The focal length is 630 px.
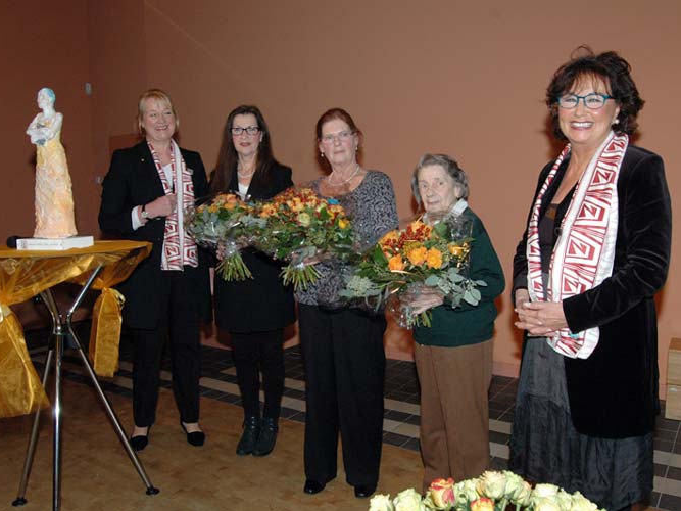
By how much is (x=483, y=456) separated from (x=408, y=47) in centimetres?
342

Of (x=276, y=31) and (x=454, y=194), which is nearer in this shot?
(x=454, y=194)

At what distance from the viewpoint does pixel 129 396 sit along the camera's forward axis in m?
4.37

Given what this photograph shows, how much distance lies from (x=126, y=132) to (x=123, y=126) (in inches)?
3.5

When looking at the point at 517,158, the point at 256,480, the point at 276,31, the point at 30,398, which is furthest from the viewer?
the point at 276,31

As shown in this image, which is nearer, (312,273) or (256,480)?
(312,273)

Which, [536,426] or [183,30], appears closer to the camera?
[536,426]

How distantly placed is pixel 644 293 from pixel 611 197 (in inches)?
10.6

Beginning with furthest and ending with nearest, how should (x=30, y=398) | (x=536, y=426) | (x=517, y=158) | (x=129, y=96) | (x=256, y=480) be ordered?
(x=129, y=96) → (x=517, y=158) → (x=256, y=480) → (x=30, y=398) → (x=536, y=426)

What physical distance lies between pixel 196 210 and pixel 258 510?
1.34 m

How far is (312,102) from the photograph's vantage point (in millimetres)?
5418

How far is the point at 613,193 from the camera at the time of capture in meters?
1.71

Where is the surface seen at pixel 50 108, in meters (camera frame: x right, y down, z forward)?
(-1.24, -0.63, 2.66)

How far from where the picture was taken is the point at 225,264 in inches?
111

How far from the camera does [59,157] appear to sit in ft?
8.71

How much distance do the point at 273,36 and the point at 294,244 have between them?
377cm

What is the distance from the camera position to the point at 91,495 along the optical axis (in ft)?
9.43

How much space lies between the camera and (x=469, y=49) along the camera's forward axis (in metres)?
4.61

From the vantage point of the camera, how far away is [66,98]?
692 centimetres

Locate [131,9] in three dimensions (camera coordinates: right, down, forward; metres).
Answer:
(-2.22, -2.60, 6.59)

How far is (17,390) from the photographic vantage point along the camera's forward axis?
7.84 feet

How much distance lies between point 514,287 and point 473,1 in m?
3.17

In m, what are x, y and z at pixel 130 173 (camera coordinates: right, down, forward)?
(-1.09, -0.43, 3.21)
